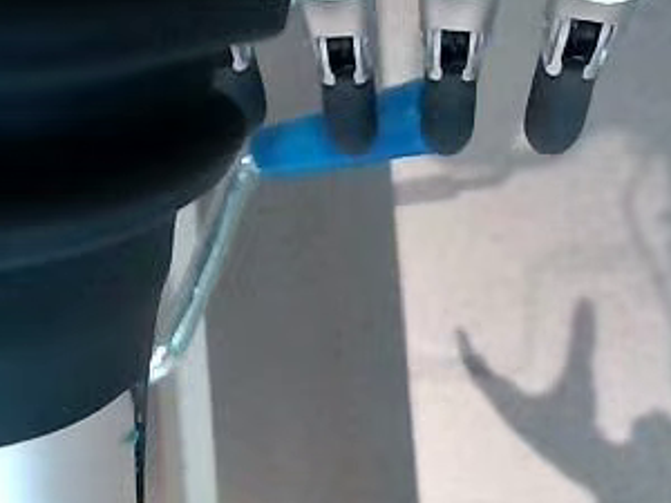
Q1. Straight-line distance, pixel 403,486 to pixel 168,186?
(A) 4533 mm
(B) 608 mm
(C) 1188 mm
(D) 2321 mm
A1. (B)

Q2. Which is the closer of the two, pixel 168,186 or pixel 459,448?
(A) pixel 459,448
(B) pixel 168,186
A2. (B)

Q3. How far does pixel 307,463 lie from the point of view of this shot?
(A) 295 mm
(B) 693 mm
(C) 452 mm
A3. (B)

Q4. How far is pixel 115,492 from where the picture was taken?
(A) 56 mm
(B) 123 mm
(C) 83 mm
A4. (B)

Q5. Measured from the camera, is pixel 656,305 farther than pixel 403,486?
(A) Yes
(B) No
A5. (B)

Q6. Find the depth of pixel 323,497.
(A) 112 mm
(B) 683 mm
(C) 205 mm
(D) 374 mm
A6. (B)

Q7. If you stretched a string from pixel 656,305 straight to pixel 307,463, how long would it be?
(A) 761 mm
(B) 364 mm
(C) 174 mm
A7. (B)

